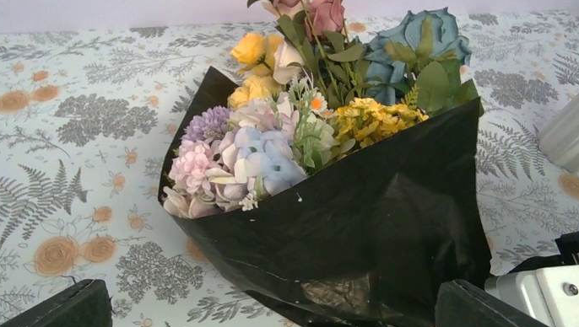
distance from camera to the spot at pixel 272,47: 44cm
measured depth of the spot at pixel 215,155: 25cm
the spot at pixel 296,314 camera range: 32cm
